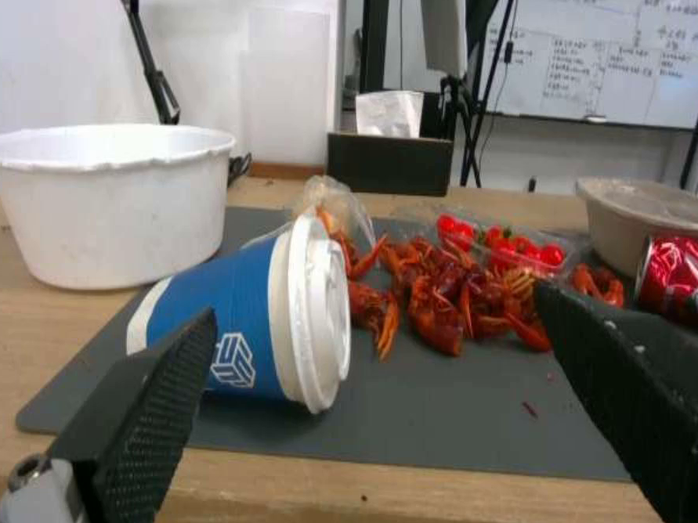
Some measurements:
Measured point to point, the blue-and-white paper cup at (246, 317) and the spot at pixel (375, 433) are 91 mm apart.
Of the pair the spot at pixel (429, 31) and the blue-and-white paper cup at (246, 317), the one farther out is the spot at pixel (429, 31).
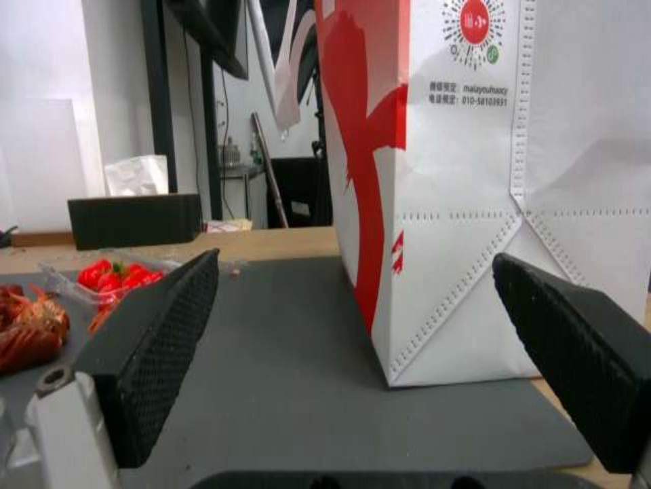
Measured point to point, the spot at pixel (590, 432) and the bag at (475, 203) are 153 mm apart.
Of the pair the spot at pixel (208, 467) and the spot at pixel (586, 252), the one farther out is the spot at pixel (586, 252).
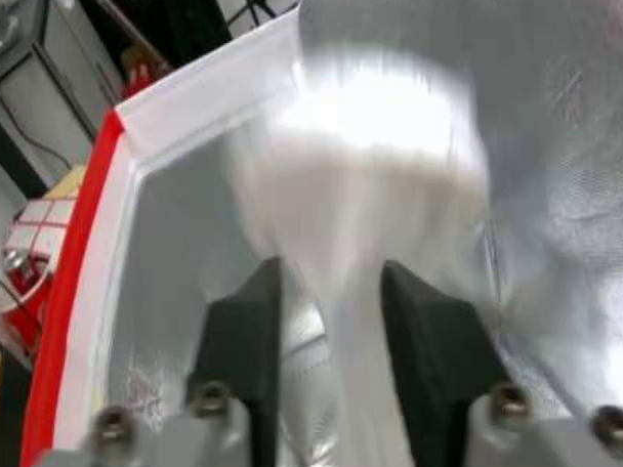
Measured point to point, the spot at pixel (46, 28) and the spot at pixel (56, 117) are 275 mm apart.
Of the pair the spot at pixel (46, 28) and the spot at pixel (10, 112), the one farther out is the spot at pixel (46, 28).
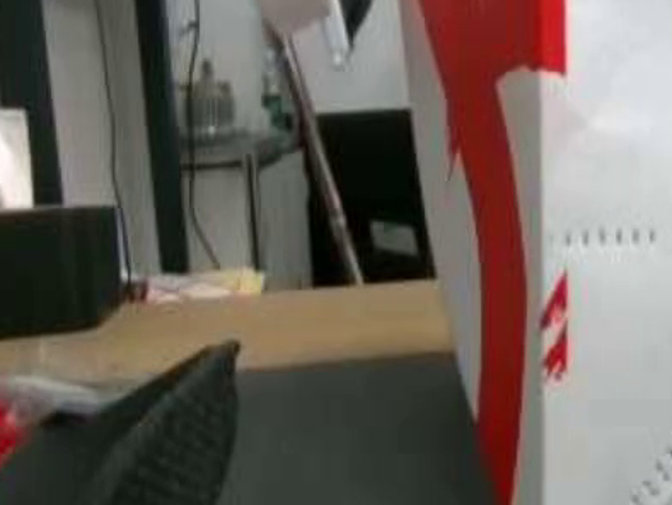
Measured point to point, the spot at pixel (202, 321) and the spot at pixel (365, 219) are 1996 mm apart.
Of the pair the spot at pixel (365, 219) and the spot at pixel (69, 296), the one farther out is the spot at pixel (365, 219).
